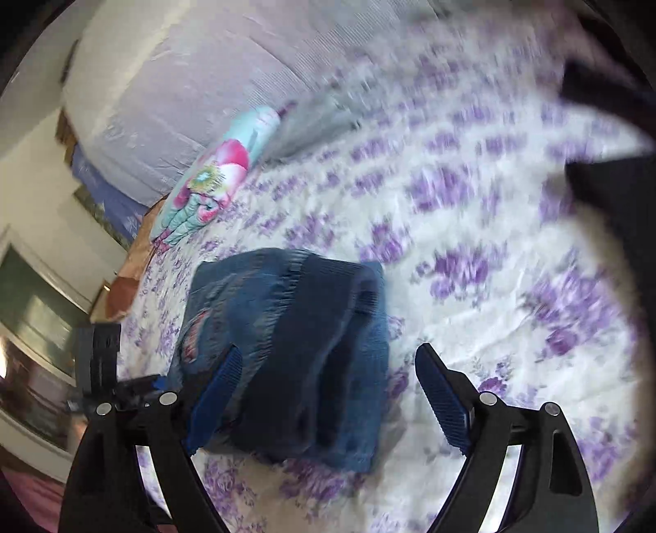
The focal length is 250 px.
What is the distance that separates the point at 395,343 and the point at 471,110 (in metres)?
0.34

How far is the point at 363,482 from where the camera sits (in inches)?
4.34

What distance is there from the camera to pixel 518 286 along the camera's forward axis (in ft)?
0.42

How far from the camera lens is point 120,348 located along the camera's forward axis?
516 mm

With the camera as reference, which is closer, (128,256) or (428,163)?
(428,163)

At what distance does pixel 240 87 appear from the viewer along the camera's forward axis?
0.61 meters

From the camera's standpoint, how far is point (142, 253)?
73.8cm

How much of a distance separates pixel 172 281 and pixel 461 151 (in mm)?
583

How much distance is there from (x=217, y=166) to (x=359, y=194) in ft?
1.33

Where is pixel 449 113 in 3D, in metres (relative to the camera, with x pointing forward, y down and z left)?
(0.282, -0.243, -0.179)

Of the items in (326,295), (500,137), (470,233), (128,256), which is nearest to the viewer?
(326,295)

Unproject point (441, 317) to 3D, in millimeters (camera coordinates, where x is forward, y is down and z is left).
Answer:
(149, 25, -72)

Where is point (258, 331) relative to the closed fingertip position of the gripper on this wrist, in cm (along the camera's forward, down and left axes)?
(0.7, -0.7, 4.0)

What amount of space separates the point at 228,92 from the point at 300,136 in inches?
18.54

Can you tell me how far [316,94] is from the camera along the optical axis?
1.527ft

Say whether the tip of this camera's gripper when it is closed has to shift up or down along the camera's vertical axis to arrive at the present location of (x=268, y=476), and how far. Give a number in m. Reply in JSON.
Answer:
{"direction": "down", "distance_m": 0.109}

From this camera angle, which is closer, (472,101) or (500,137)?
(500,137)

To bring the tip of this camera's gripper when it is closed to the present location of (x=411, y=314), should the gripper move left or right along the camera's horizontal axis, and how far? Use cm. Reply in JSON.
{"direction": "right", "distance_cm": 5.5}

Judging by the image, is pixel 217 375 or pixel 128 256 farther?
pixel 128 256

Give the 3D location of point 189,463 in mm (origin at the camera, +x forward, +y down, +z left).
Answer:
(45, 48, 36)

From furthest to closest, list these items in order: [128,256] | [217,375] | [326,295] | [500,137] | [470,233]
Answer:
[128,256]
[500,137]
[470,233]
[326,295]
[217,375]

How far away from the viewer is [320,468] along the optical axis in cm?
12.9

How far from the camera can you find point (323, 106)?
1.330ft

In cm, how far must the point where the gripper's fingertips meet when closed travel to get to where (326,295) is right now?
2.8

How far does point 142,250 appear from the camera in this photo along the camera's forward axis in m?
0.75

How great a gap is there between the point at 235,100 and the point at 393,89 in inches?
21.25

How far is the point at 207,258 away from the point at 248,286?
31.0cm
